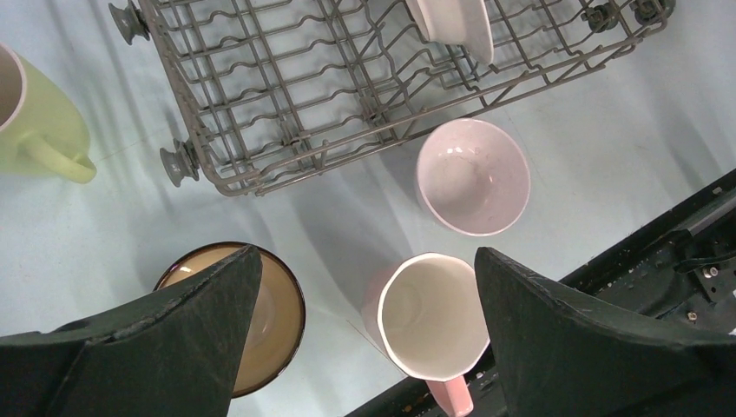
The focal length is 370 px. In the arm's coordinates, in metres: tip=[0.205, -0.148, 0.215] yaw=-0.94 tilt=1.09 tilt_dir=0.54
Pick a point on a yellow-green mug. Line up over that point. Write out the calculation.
Yellow-green mug: at (44, 134)
Going straight down, the gripper lands at: (327, 272)
Offset right in the image ~ -0.201 m
Offset up in the image ~ 0.090 m
Image right, in the arm's axes = (cos(yaw), sin(yaw)) = (cos(-0.94), sin(-0.94)) = (0.590, -0.808)
Image up, in the arm's axes = (-sin(yaw), cos(yaw)) = (0.808, 0.590)
Move = offset right * image right + offset up * image up = -0.201 * (0.590, -0.808) + 0.090 * (0.808, 0.590) = (-0.046, 0.216) m
Target = tip + move = (0.205, -0.148) + (-0.046, 0.216) = (0.159, 0.068) m
Length of the move = sqrt((-0.046)**2 + 0.216**2) = 0.221 m
Lined up to begin with (within 0.02 m)? 0.221 >= 0.02, so no
